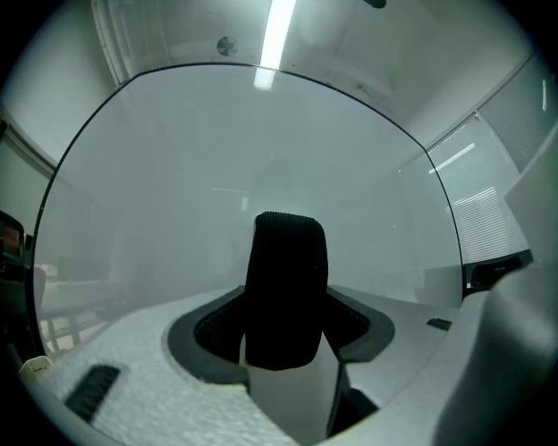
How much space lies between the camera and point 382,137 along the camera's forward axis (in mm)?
237

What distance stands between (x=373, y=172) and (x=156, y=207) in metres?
0.29

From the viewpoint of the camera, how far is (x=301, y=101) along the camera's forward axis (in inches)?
7.71

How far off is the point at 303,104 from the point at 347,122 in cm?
9.3

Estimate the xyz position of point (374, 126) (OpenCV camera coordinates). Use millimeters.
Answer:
(232, -237, 244)

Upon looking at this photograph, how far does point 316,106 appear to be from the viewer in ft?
0.66

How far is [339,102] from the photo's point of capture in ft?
0.78

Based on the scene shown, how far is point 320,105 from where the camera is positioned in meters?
0.21

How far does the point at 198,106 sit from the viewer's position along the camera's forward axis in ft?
0.48

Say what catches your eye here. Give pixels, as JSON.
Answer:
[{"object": "eraser", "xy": [285, 287]}]

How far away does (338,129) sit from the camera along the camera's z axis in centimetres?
19.4

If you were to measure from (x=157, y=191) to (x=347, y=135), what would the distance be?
28.4cm

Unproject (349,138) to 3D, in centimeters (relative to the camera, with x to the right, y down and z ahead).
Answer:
(12.0, -14.4, 19.3)

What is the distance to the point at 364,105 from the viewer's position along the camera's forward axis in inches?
11.33
